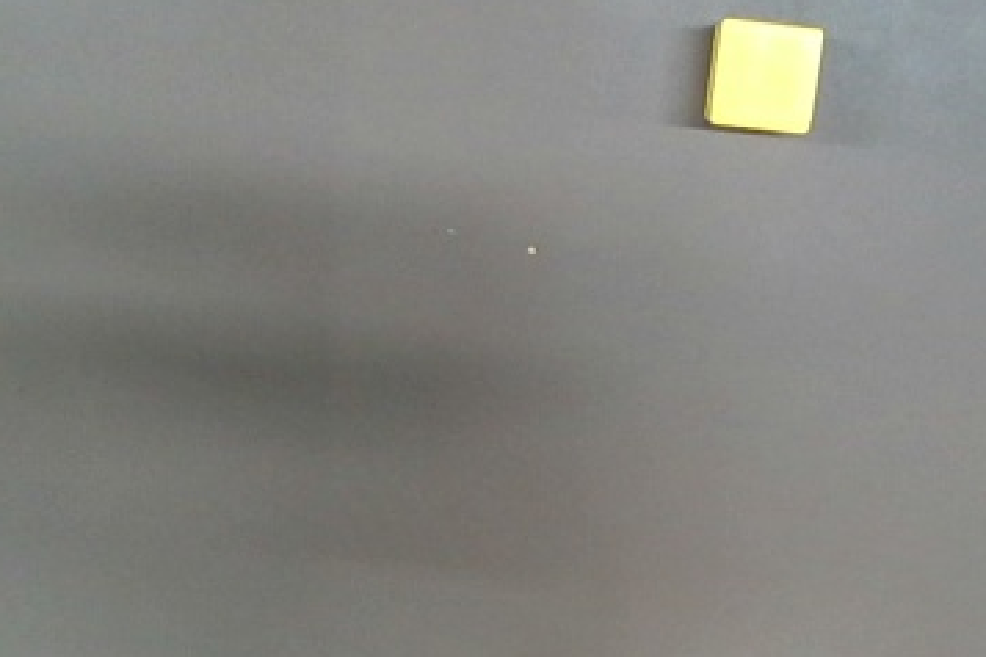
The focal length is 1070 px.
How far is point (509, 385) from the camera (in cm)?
60.3
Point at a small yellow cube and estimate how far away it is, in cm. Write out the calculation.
Location: (766, 62)
Opposite edges: (709, 70), (816, 82)
Size in pixels = √((816 - 709)² + (82 - 70)²) = 108 px
Physical size ≈ 5.1 cm
Depth = focal length · physical size / size in pixels = 1070 · 5.1 / 108 = 50.5 cm
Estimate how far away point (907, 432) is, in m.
0.603
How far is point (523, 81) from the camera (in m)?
0.559
